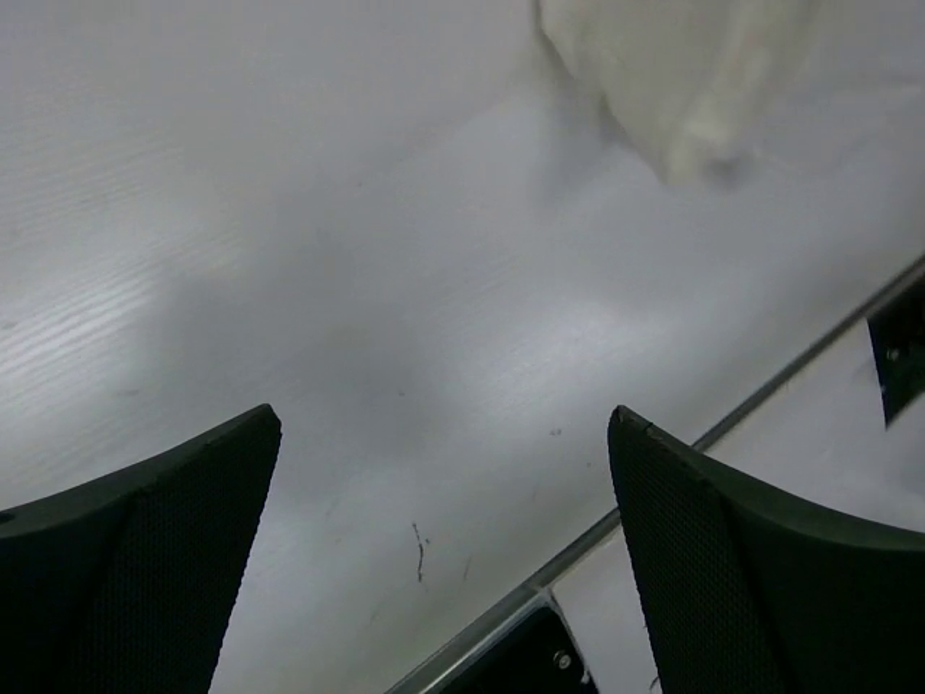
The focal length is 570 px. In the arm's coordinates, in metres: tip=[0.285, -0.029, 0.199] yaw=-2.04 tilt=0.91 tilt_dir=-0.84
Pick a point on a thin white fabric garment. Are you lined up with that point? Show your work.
Thin white fabric garment: at (669, 83)
Going straight down, the gripper lands at: (312, 364)
Gap right in the picture ≈ 0.251 m
Gap up in the picture ≈ 0.197 m
Picture right, in the arm's axes = (cos(yaw), sin(yaw)) = (cos(-2.04), sin(-2.04)) = (-0.452, -0.892)
Picture up, in the arm's axes = (-sin(yaw), cos(yaw)) = (0.892, -0.452)
Move = gap right * picture right + gap up * picture up = 0.251 * (-0.452, -0.892) + 0.197 * (0.892, -0.452) = (0.062, -0.313) m
Goal = tip + move = (0.285, -0.029) + (0.062, -0.313) = (0.347, -0.342) m
Length of the move = sqrt(0.062^2 + (-0.313)^2) = 0.319 m
Lined up (within 0.02 m)? 0.319 >= 0.02, so no
